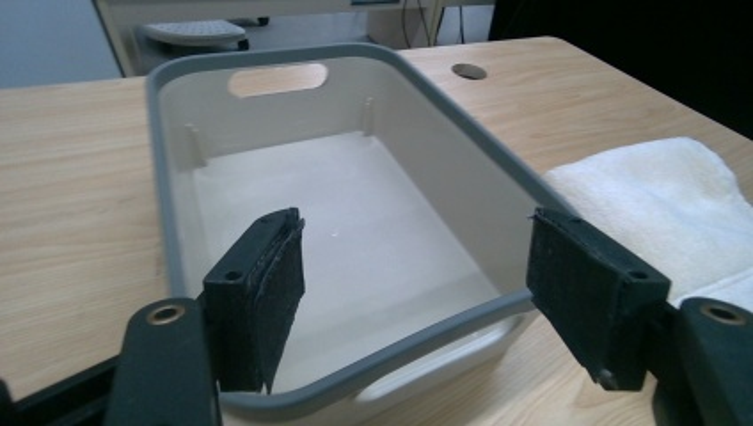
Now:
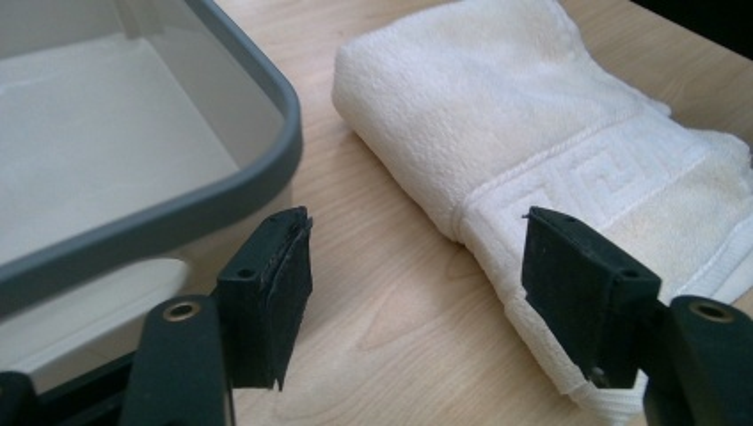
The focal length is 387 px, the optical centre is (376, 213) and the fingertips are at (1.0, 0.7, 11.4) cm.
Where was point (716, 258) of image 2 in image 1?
out of view
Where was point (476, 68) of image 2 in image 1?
[663, 203]
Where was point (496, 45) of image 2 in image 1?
[666, 182]
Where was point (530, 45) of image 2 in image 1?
[692, 185]
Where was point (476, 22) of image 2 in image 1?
[651, 163]
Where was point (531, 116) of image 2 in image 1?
[717, 247]
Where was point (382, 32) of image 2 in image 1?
[583, 165]
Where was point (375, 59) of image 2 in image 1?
[581, 186]
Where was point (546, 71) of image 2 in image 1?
[709, 208]
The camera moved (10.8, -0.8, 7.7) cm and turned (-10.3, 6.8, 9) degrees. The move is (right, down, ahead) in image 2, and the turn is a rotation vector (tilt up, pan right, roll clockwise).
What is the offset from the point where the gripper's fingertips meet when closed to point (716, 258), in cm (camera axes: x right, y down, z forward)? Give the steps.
Same point in image 1: out of view, so can't triangulate
Depth ≈ 18.4 cm
Right of the camera ≈ 16.4 cm
Down from the camera ≈ 2.2 cm
Offset = (right, down, depth) − fingertips = (16.4, 2.2, 18.4) − (1.0, 0.7, 11.4) = (15.4, 1.5, 7.0) cm
Would the fingertips close on that exact spot? no
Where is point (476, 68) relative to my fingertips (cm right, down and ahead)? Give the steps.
Same point in image 1: (663, 203)
Lens distortion: small
Corrected for the turn = (663, 203) rotated by (10.3, -6.8, -9) degrees = (595, 96)
Parallax in x = 595 − 476 = 119 px
Pixels from centre = 595 − 376 = 219 px
Depth = (focal length × move right − pixels from centre × move ahead) / parallax = (387 × 10.8 − 219 × 7.7) / 119 = (4179.6 − 1686.3) / 119 = 2493.3 / 119 = 21.0 cm
Right of the camera = (x − centre x) × depth / focal length = (476 − 376) × 21.0 / 387 = 5.4 cm
Down from the camera = (y − centre y) × depth / focal length = (68 − 213) × 21.0 / 387 = -7.9 cm
Offset = (right, down, depth) − fingertips = (5.4, -7.9, 21.0) − (1.0, 0.7, 11.4) = (4.4, -8.6, 9.6) cm
Would the fingertips close on that exact spot? no
